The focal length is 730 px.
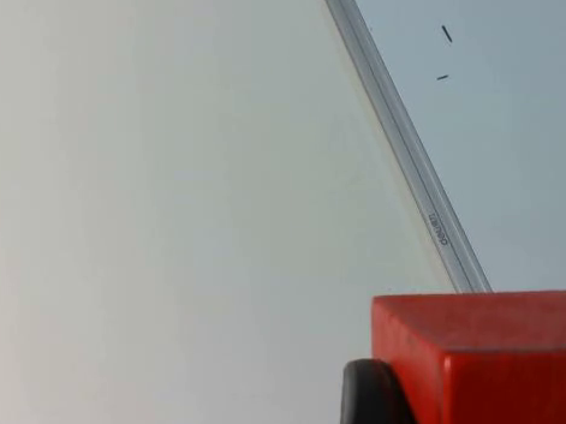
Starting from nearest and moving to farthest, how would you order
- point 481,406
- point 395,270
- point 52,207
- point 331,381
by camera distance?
point 481,406, point 331,381, point 395,270, point 52,207

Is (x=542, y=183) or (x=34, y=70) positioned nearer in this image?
(x=542, y=183)

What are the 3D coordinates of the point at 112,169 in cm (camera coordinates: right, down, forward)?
(-11.2, -2.8, 48.3)

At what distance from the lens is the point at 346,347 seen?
42.0 cm

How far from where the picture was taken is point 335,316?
0.429 meters

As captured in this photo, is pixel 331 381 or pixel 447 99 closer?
pixel 331 381

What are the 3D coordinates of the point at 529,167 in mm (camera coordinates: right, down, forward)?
(153, -28, 463)

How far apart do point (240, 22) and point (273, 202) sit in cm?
15.3

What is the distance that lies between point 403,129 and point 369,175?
1.58 inches

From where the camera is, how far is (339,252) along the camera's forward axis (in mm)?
448

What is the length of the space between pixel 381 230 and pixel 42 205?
21.6 cm

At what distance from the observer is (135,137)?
0.494 meters

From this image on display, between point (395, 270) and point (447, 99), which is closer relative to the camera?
point (395, 270)

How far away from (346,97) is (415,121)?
0.166ft

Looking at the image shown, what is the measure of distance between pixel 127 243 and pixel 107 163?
6.2cm

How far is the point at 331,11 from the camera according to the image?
0.535 m

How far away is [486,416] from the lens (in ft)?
0.320

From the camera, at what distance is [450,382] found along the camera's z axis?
3.91 inches

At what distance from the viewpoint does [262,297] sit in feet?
1.432

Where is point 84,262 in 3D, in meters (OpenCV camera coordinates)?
(-0.121, 0.031, 0.451)

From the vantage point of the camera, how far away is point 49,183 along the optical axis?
1.573 feet

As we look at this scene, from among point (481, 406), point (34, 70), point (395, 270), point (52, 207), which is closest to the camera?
point (481, 406)

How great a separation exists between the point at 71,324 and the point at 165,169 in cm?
11.5
